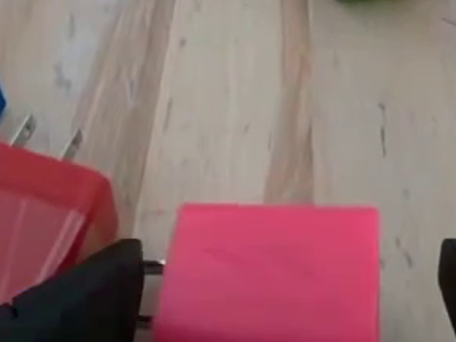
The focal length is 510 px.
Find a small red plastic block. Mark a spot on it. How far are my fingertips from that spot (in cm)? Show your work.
Where the fingertips would meet: at (291, 258), depth ≈ 10.9 cm
Small red plastic block: at (267, 310), depth ≈ 8.9 cm
Forward = object depth − fingertip depth = 8.9 − 10.9 = -2.0 cm
Right of the fingertips ≈ -0.6 cm
Down from the fingertips ≈ 0.6 cm
Straight-line distance = √(forward² + right² + down²) = √((-2.0)² + (-0.6)² + 0.6²) = 2.2 cm
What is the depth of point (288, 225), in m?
0.10
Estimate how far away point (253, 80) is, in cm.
16.6
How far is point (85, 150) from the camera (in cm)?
14.4
